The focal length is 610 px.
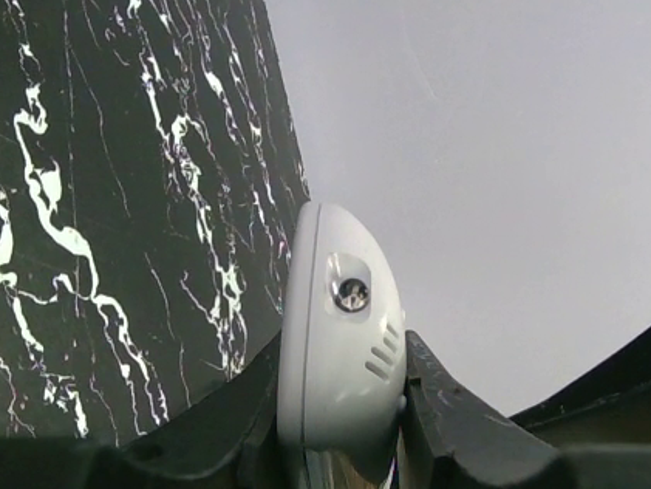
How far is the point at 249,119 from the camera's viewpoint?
52.7 centimetres

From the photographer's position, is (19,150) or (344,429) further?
(19,150)

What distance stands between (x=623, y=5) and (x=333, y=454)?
64.7cm

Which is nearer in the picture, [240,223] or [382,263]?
[382,263]

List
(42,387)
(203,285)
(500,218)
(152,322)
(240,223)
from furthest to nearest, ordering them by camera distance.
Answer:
(500,218)
(240,223)
(203,285)
(152,322)
(42,387)

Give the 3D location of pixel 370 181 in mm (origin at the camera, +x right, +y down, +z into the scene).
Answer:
(53, -73, 715)

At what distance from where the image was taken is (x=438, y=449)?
0.243ft

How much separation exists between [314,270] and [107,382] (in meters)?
0.225

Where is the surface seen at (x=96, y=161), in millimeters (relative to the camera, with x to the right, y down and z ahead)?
(-116, -42, 312)

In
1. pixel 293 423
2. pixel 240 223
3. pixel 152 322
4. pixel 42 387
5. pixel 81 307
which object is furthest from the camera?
pixel 240 223

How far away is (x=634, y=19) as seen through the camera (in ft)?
1.972

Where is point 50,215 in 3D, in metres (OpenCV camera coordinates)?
(-0.122, -0.013, 0.274)

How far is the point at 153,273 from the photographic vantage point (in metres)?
0.346

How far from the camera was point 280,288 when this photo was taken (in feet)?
1.768

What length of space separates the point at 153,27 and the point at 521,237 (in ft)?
1.553

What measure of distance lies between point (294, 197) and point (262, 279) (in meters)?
0.139

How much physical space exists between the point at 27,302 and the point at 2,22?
0.120 meters

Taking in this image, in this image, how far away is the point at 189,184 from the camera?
40.4 cm

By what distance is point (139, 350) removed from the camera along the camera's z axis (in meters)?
0.322

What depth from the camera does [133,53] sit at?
36.3 cm

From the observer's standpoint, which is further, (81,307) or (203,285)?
(203,285)

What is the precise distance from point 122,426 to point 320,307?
236 millimetres

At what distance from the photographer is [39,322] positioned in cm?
25.7
